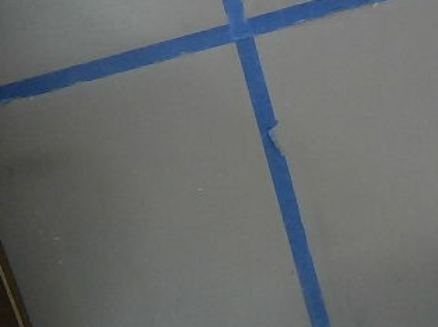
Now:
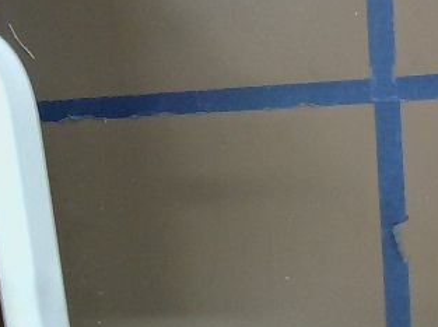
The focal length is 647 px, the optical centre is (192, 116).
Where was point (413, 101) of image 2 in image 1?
[262, 34]
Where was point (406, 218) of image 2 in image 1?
[276, 122]
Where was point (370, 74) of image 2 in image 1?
[227, 21]
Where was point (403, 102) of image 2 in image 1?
[256, 37]
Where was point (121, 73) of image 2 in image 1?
[35, 57]
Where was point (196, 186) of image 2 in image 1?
[115, 134]
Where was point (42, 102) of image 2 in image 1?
out of view
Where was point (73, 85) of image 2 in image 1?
out of view
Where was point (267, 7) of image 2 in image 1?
out of view
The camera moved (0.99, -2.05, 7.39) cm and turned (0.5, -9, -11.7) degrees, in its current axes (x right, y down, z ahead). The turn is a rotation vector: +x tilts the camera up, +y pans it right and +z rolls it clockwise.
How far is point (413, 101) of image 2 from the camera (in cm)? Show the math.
Match in image 1: (262, 34)
Lens distortion: small
Corrected for the turn = (262, 34) rotated by (-0.5, 9, 11.7) degrees = (382, 64)
Parallax in y = 64 − 101 = -37 px
Pixels from centre = 64 − 116 = -52 px
Depth = (focal length × move down − pixels from centre × move ahead) ÷ parallax = (647 × (-2.05) − (-52) × 7.39) ÷ (-37) = (-1326.35 − (-384.28)) ÷ (-37) = -942.07 ÷ (-37) = 25.5 cm
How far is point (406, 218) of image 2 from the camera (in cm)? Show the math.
Match in image 1: (276, 122)
Lens distortion: small
Corrected for the turn = (276, 122) rotated by (-0.5, 9, 11.7) degrees = (378, 156)
Parallax in y = 156 − 218 = -62 px
Pixels from centre = 156 − 116 = 40 px
Depth = (focal length × move down − pixels from centre × move ahead) ÷ parallax = (647 × (-2.05) − 40 × 7.39) ÷ (-62) = (-1326.35 − 295.6) ÷ (-62) = -1621.95 ÷ (-62) = 26.2 cm
